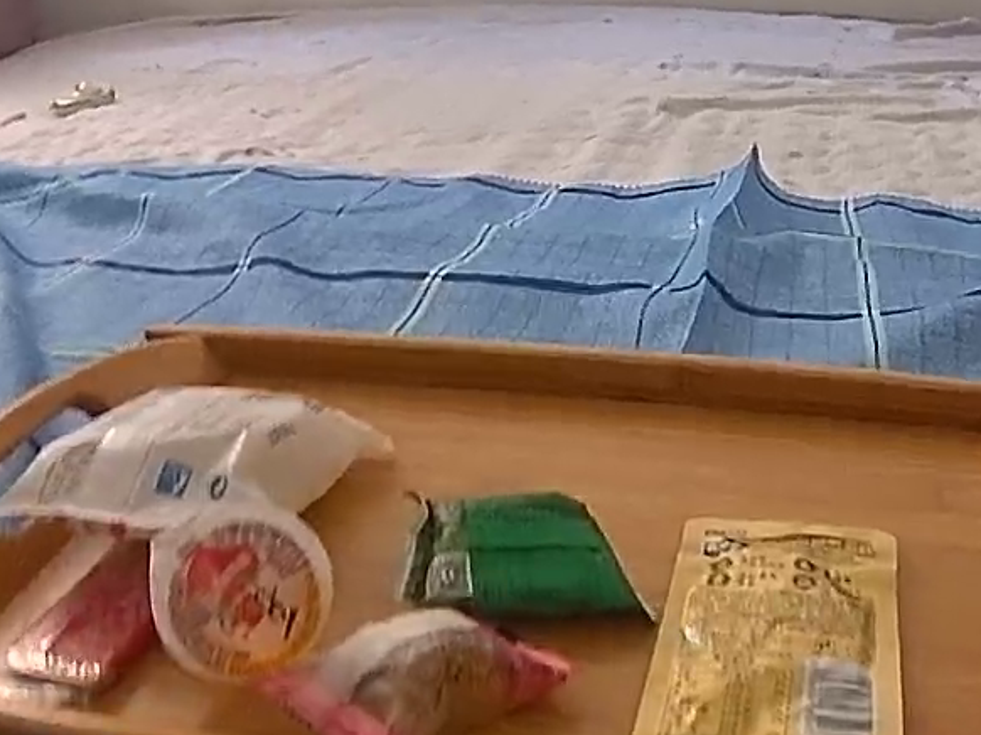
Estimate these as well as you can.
**Question:** Would a coin placed midway between the round jelly cup seen at (243, 594) and the pink-wrapped snack seen at (420, 686) be on the right of the pink-wrapped snack seen at (420, 686) in the photo?
**Answer:** No

**Question:** If the arm is centered on the green packet seen at (521, 552) and needs to be centered on the yellow packet seen at (774, 661), does it move left or right in the camera view?
**Answer:** Right

**Question:** If the green packet seen at (521, 552) were shoved straight toward the white packet seen at (192, 459), which way would it slide in the camera's view, left or right?
**Answer:** Left

**Question:** To make the red bar seen at (83, 619)'s bounding box enclose the pink-wrapped snack seen at (420, 686) as well, do you extend it on the right or left side?
**Answer:** Right

**Question:** Starting your eye at the yellow packet seen at (774, 661) in the image and moving it to the round jelly cup seen at (243, 594), does your gaze move left or right?
**Answer:** Left

